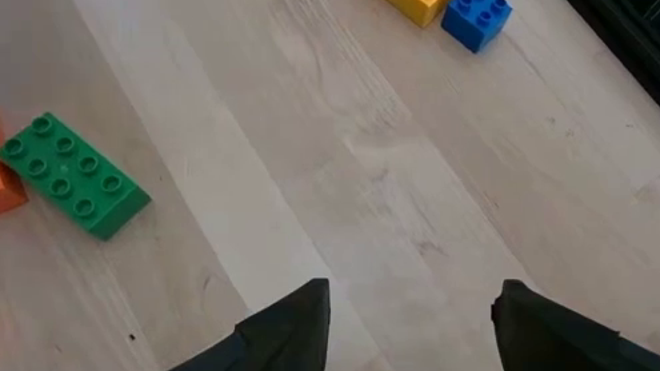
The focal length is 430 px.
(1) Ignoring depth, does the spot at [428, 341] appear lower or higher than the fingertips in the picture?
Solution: lower
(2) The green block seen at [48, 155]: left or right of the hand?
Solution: left
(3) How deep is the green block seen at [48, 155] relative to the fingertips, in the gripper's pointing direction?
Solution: about 0.114 metres
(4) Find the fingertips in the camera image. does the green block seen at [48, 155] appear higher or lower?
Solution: higher
